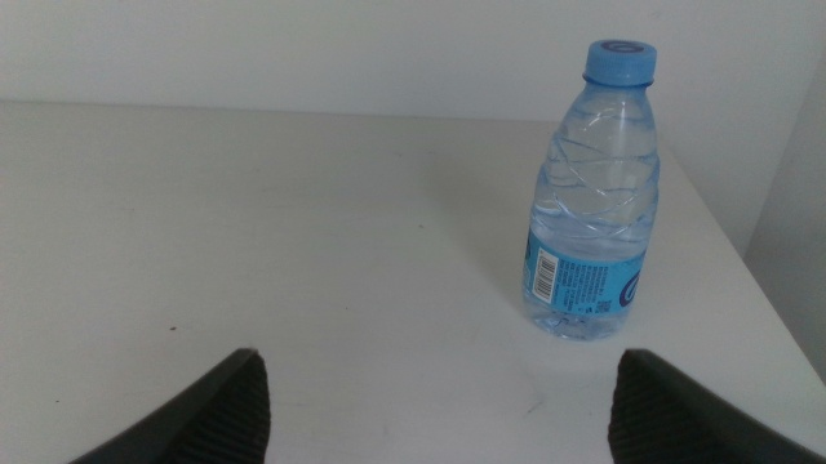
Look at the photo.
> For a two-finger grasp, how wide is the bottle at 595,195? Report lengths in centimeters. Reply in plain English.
The bottle at 595,195 has a width of 6.2 centimeters.
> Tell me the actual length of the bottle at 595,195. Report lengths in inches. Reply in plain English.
Lengthwise, the bottle at 595,195 comes in at around 6.4 inches.
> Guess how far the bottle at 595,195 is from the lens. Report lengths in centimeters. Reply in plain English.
The camera sees the bottle at 595,195 at a depth of 29.5 centimeters.
